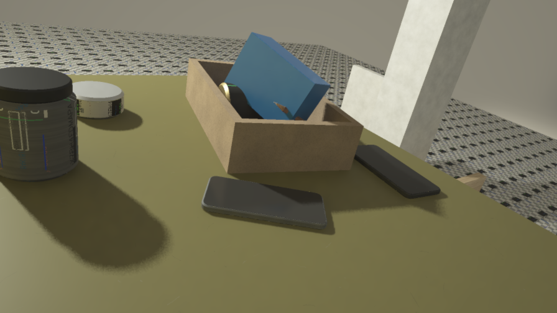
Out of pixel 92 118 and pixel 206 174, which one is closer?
pixel 206 174

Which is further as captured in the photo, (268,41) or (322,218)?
(268,41)

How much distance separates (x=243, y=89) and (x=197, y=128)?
0.322 ft

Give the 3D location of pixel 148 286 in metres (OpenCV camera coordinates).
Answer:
(-0.109, 0.109, 0.325)

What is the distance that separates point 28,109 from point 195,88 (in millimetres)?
324

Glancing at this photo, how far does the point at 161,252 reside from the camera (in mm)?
363

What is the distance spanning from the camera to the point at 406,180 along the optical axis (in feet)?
1.937

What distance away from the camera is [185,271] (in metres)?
0.348

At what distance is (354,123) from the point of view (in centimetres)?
57.5

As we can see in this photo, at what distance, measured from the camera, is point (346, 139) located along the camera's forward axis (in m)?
0.571

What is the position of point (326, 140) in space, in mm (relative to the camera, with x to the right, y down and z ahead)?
(70, -23, 557)

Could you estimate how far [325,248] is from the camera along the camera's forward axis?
41.7 cm

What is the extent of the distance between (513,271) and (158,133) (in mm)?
504

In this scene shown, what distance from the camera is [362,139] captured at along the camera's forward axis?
0.734 m

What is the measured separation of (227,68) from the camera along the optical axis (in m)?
0.750

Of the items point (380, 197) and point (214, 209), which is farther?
point (380, 197)

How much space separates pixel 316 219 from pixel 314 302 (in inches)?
4.69
